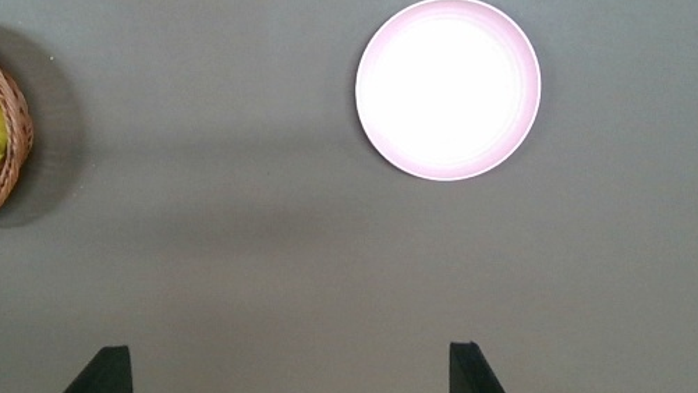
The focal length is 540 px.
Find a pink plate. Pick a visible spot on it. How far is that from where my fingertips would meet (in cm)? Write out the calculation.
Where the fingertips would meet: pixel (291, 353), depth ≈ 16.4 cm
Pink plate: pixel (447, 89), depth ≈ 58.9 cm
Forward = object depth − fingertip depth = 58.9 − 16.4 = 42.5 cm
Right of the fingertips ≈ 14.3 cm
Down from the fingertips ≈ -13.3 cm
Total distance = √(forward² + right² + down²) = √(42.5² + 14.3² + (-13.3)²) = 46.8 cm
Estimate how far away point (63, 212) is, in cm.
66.1
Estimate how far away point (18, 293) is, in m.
0.685
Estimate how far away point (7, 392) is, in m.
0.711
